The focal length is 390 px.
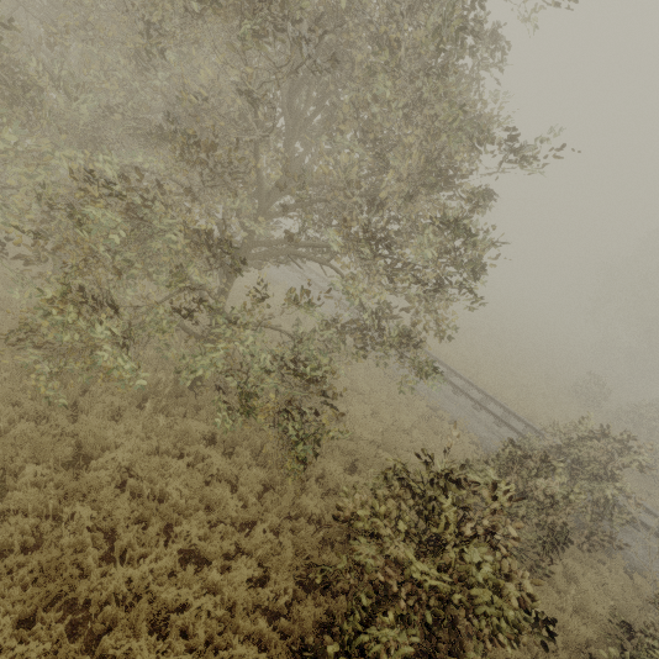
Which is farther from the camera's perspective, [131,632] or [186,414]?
[186,414]

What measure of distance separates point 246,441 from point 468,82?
916 centimetres

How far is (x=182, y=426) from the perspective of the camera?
8.65 metres

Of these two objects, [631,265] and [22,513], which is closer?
[22,513]

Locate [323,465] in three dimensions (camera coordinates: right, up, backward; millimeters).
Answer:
(-155, -3456, -9970)

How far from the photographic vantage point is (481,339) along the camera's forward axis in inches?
1137

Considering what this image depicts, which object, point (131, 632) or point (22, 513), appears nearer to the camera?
point (131, 632)

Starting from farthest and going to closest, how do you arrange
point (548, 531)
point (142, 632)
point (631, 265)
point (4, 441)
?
1. point (631, 265)
2. point (548, 531)
3. point (4, 441)
4. point (142, 632)

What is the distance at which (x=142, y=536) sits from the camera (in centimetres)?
654

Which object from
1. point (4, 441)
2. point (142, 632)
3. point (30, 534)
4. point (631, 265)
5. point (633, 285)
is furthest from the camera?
point (631, 265)

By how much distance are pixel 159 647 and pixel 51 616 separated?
1508 mm

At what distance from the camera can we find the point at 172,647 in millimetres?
5444

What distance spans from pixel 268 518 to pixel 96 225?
622cm

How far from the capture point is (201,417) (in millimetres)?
9289

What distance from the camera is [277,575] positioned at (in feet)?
23.4

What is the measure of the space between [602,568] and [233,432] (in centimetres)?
1132

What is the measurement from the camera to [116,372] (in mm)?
5489

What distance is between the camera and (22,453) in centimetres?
679

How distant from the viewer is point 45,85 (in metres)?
6.78

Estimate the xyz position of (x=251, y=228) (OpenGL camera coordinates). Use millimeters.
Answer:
(-1646, 2093, -8195)

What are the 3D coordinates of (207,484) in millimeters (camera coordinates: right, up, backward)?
(-2608, -3313, -8327)
